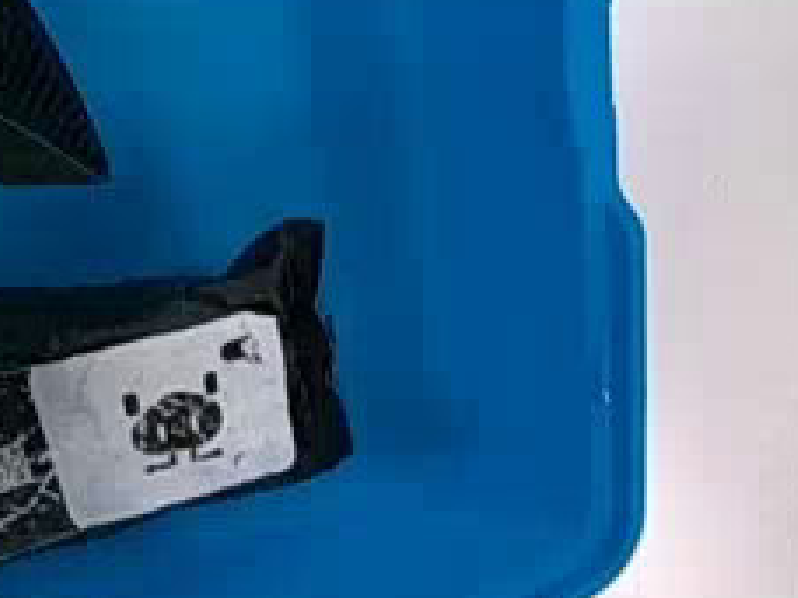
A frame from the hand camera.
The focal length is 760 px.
Horizontal centring requires the white label located at (162, 407) to move toward the right.
Moving the white label located at (162, 407) over to the black packet located at (33, 414) requires a horizontal shift in the frame to the left.
